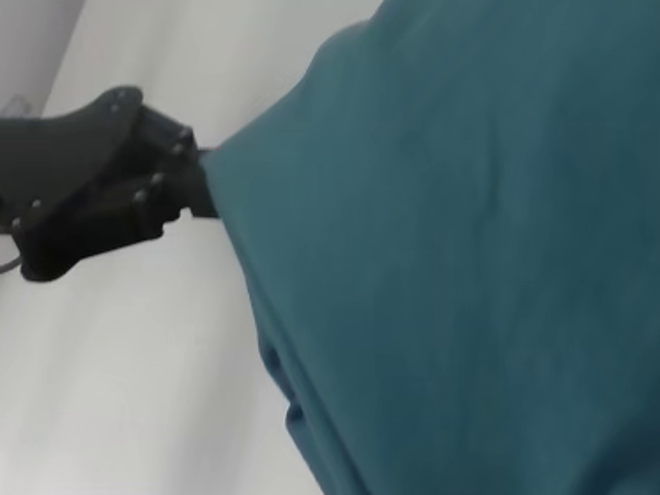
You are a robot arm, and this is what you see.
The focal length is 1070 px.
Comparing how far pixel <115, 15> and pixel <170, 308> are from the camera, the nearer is pixel <170, 308>.
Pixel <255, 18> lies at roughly 0.563 m from the camera.
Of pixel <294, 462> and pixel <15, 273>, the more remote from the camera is pixel <15, 273>.
